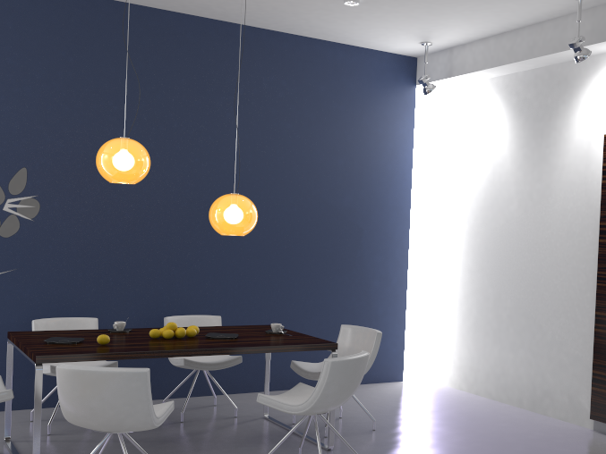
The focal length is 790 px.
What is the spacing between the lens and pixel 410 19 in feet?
23.1

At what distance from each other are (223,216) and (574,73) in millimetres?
3428

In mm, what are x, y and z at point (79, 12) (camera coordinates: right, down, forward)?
(-1874, -1807, 6900)

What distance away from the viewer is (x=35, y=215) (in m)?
6.75

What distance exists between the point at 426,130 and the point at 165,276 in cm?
340

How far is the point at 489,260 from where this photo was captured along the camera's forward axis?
779cm

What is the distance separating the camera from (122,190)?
708 cm

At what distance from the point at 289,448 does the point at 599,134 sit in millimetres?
3657

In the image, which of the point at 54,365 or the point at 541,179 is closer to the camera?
the point at 54,365

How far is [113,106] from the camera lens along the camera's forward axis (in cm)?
704

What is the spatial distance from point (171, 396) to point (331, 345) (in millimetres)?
2263

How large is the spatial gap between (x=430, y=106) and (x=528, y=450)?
4.24 m

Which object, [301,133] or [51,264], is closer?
[51,264]

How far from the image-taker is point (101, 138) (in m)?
6.99

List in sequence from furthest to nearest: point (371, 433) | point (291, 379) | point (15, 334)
1. point (291, 379)
2. point (371, 433)
3. point (15, 334)

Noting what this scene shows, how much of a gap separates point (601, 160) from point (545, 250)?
100 centimetres

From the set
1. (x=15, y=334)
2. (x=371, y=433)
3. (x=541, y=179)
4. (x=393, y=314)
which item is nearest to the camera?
(x=15, y=334)

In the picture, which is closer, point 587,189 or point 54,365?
point 54,365

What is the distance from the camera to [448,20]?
6.99 metres

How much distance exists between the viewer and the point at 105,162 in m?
5.39

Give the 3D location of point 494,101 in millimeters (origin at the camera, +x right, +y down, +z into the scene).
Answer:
(1906, -1253, 7830)

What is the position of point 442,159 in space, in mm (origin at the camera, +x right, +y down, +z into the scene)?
(1512, -732, 8539)

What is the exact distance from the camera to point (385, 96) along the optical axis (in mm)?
8337
